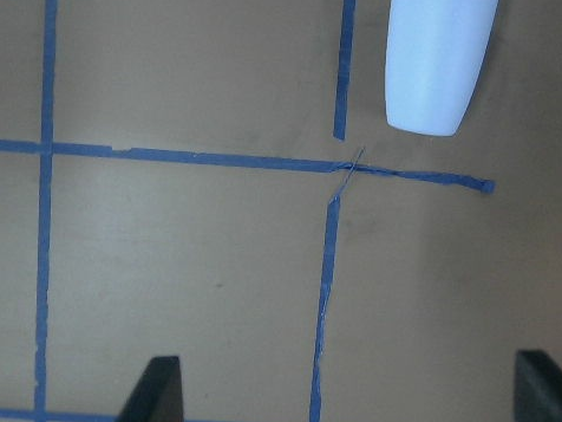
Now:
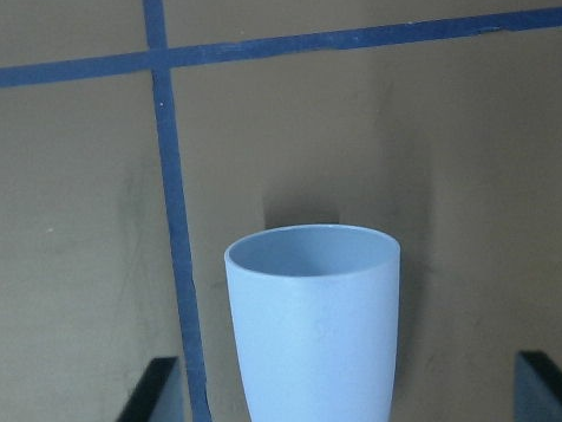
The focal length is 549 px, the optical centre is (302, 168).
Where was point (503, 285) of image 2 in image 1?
[545, 59]
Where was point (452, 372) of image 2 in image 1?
[501, 109]
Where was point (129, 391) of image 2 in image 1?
[298, 82]
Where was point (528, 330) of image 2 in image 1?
[554, 91]
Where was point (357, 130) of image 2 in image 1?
out of view
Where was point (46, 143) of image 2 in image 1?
out of view
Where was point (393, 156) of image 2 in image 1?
out of view
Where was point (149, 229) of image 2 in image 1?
out of view
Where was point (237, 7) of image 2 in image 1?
out of view
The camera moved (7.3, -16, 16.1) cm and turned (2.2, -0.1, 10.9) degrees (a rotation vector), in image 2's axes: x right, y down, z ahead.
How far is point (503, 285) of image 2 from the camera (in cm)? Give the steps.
Match in image 1: (545, 59)
Lens distortion: small
With the camera's turn undone = (545, 59) rotated by (-2.2, 0.1, -10.9) degrees = (521, 37)
Disparity in y = 37 − 285 = -248 px
Pixels from centre = 37 − 168 = -131 px
Depth = (focal length × move down − pixels from centre × move ahead) ÷ disparity = (549 × (-16) − (-131) × 16.1) ÷ (-248) = (-8784 − (-2109.1)) ÷ (-248) = -6674.9 ÷ (-248) = 26.9 cm
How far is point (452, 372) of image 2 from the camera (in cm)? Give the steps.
Match in image 1: (501, 109)
Lens distortion: small
With the camera's turn undone = (501, 109) rotated by (-2.2, 0.1, -10.9) degrees = (488, 94)
Disparity in y = 94 − 372 = -278 px
Pixels from centre = 94 − 168 = -74 px
Depth = (focal length × move down − pixels from centre × move ahead) ÷ disparity = (549 × (-16) − (-74) × 16.1) ÷ (-278) = (-8784 − (-1191.4)) ÷ (-278) = -7592.6 ÷ (-278) = 27.3 cm
